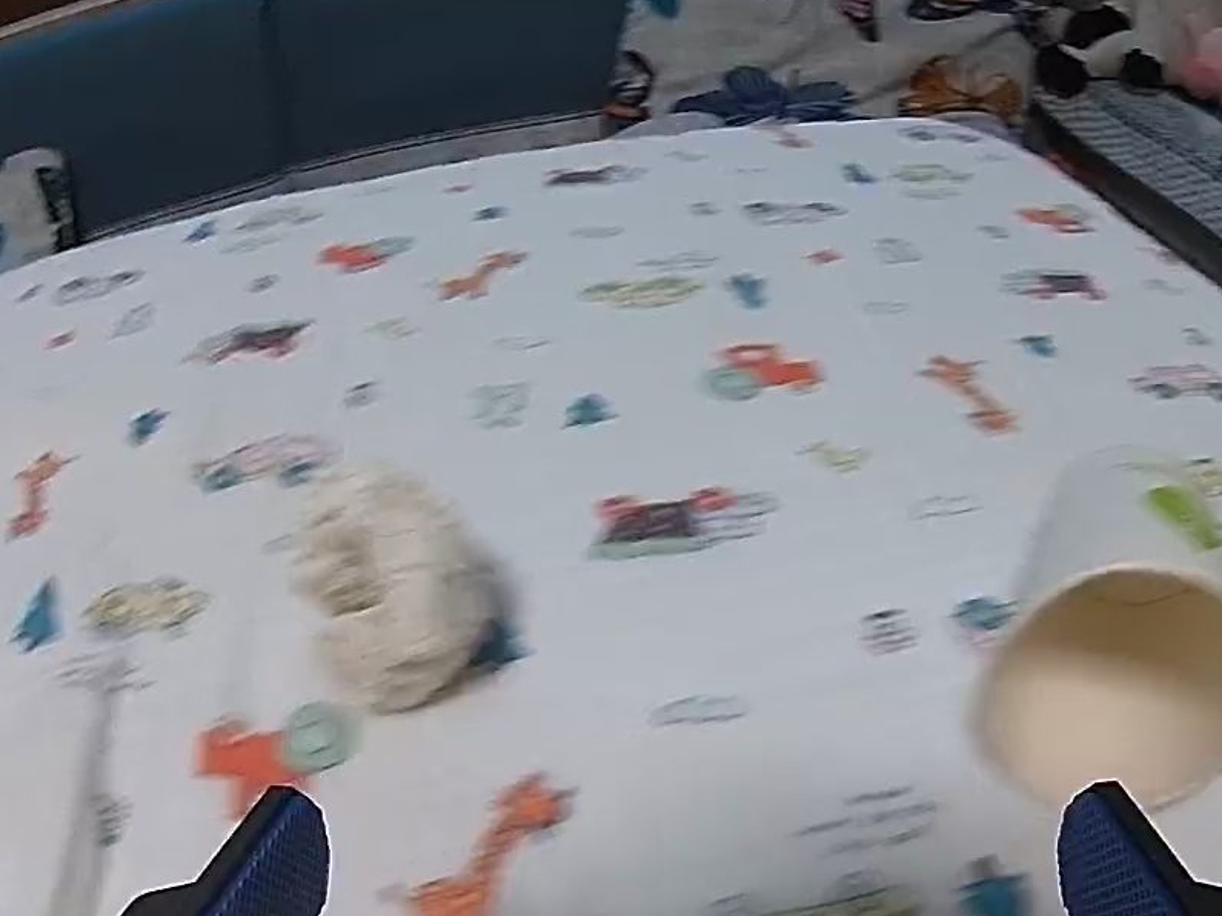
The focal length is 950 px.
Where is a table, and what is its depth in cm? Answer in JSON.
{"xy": [690, 257], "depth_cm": 42.7}
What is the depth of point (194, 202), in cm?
108.0
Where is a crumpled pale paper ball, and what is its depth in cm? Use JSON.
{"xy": [398, 595], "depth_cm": 21.7}
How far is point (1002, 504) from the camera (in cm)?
30.5
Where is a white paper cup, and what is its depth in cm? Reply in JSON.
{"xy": [1136, 641], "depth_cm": 22.4}
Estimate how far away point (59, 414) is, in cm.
33.9
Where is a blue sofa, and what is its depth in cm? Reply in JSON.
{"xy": [322, 57], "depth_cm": 104.1}
